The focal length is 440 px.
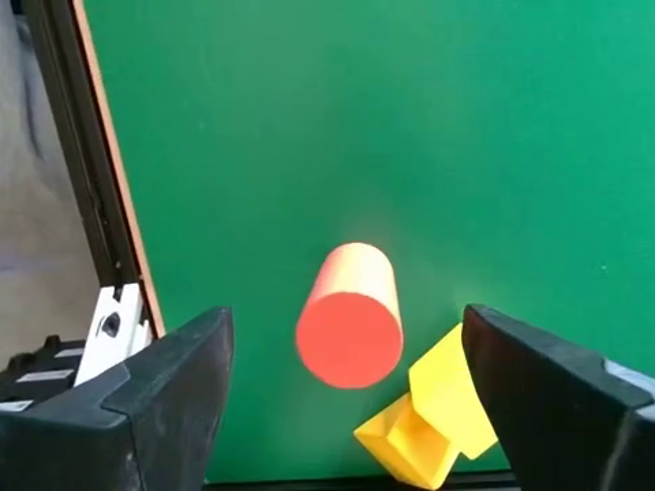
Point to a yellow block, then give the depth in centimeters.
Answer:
(429, 407), 15.8 centimeters

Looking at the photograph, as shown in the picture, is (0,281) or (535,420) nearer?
(535,420)

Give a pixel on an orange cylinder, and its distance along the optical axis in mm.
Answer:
(347, 329), 124 mm

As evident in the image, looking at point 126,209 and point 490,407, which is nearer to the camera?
point 490,407

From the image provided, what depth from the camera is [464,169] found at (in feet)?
0.547

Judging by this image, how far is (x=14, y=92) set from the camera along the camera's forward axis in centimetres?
32.9

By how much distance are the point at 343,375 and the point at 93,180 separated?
0.451ft

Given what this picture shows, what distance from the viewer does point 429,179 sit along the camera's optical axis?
0.169 metres

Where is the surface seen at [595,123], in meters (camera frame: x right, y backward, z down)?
(0.093, -0.158, -0.043)

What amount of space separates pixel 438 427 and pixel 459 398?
1.3 cm

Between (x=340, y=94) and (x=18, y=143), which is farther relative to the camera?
(x=18, y=143)

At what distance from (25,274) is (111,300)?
31.0 centimetres

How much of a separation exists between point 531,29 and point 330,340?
0.125 meters

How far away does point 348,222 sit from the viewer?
0.177m

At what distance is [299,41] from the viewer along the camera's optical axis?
0.538 feet

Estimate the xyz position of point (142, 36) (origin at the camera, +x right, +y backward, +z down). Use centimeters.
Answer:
(-7.2, -17.1, -8.2)

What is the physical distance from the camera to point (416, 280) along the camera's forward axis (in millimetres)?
178

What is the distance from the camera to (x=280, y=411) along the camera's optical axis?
19.9 centimetres

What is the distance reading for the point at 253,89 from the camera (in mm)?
170
